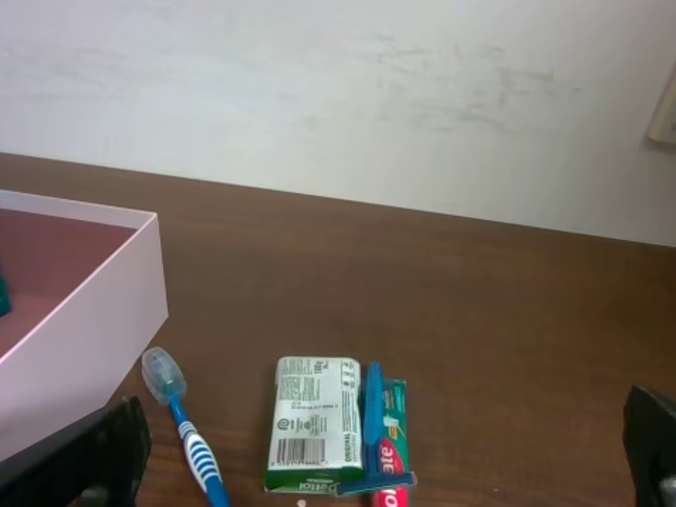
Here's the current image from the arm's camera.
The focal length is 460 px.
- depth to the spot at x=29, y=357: 8.8 inches
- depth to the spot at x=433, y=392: 13.2 inches
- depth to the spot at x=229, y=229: 20.5 inches
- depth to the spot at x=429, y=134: 22.6 inches
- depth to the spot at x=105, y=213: 13.2 inches
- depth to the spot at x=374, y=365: 12.9 inches
